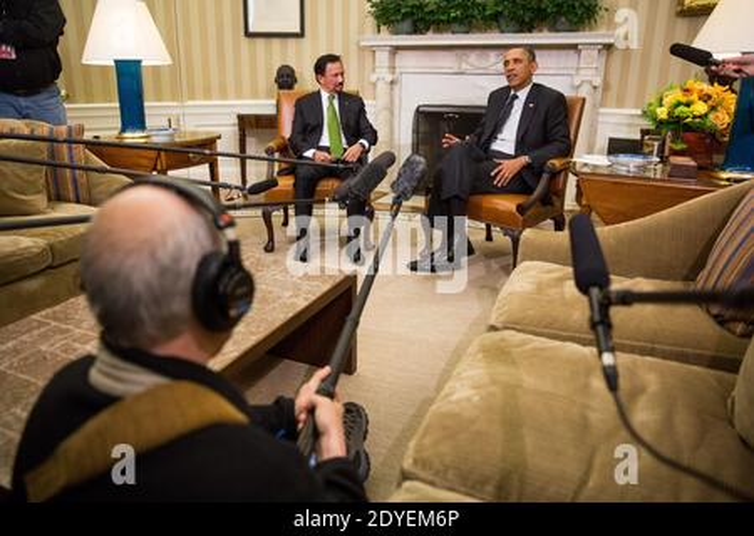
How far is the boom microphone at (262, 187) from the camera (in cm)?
132.4
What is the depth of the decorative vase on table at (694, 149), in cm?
276.0
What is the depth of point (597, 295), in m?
0.674
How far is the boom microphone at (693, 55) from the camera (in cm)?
227.5
